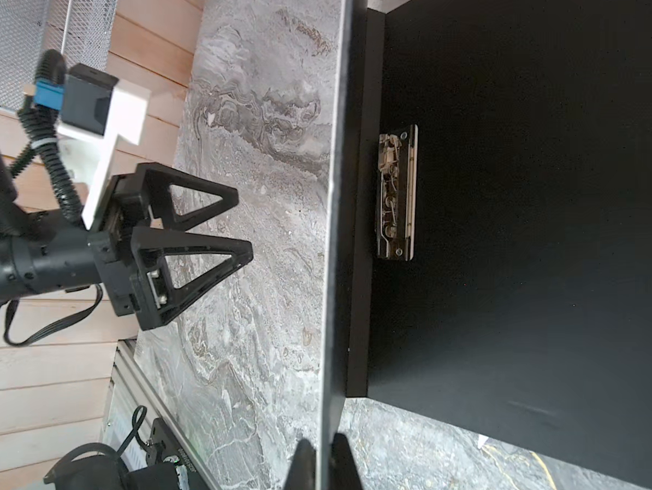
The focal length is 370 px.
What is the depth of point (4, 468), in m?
0.618
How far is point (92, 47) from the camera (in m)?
0.481
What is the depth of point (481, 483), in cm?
23.2
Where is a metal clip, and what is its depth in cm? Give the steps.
Pixel: (397, 191)
Opposite edges: (393, 260), (398, 133)
Size in pixels = √((398 − 393)² + (260 − 133)²) = 127 px
Real size ≈ 9.4 cm
Depth = focal length × real size / size in pixels = 370 × 9.4 / 127 = 27.4 cm
